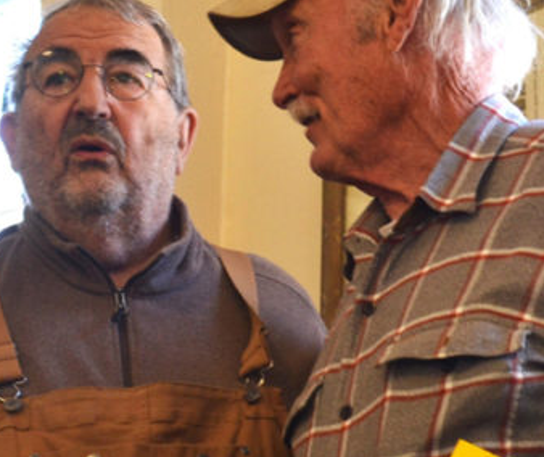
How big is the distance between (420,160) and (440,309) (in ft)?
0.92

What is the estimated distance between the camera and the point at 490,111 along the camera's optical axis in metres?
1.82

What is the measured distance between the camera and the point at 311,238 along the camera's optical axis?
300cm

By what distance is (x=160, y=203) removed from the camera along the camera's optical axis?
7.34ft

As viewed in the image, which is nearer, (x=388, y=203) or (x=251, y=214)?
(x=388, y=203)

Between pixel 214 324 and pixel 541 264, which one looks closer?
pixel 541 264

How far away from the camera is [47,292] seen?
6.93ft

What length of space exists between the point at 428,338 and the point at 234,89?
5.56 feet

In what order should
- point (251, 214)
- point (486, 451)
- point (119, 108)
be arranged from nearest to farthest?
point (486, 451) → point (119, 108) → point (251, 214)

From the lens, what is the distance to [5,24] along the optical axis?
13.4 feet

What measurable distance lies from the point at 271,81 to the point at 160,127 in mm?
883

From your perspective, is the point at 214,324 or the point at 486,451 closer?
the point at 486,451

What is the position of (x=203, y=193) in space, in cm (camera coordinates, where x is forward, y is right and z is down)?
(315, -14, -7)

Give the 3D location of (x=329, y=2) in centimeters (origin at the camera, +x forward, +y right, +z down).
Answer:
(191, 7, -28)

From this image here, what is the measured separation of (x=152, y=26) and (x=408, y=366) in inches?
36.0

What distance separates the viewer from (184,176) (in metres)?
3.12

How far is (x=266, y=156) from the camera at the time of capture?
313 cm

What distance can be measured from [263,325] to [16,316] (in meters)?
0.35

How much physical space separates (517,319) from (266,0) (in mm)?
600

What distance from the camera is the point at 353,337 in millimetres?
1780

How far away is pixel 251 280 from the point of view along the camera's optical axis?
2.25 metres

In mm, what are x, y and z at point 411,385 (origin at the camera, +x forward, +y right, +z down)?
(1610, 147, 166)

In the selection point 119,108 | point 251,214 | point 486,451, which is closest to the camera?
point 486,451
